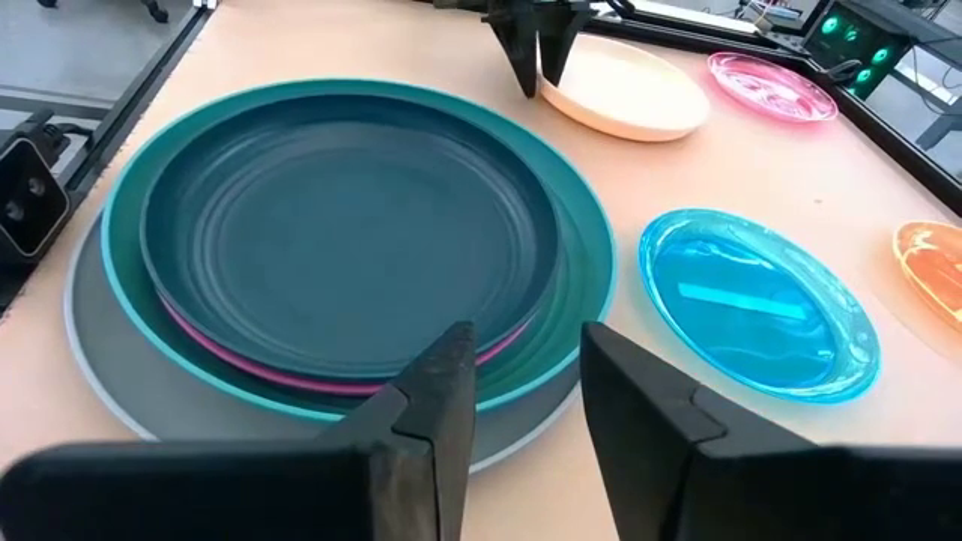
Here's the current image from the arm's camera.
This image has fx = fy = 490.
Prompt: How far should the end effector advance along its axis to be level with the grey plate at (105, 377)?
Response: It's 68 millimetres.

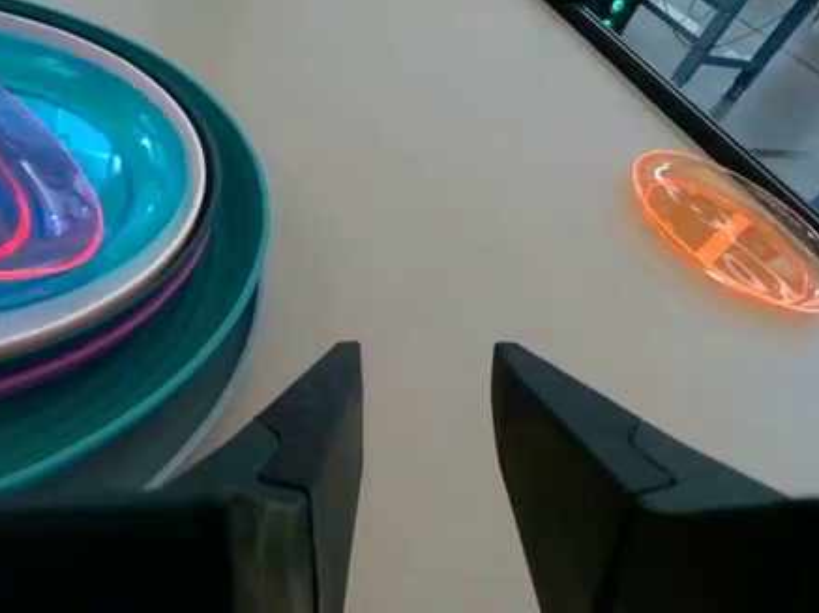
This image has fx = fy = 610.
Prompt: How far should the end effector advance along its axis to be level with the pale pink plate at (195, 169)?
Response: It's 135 millimetres.

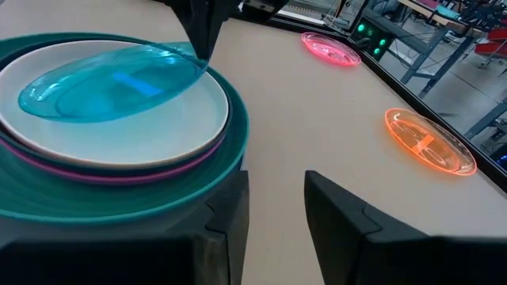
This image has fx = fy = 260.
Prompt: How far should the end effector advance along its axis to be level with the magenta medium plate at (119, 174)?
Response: It's 66 millimetres.

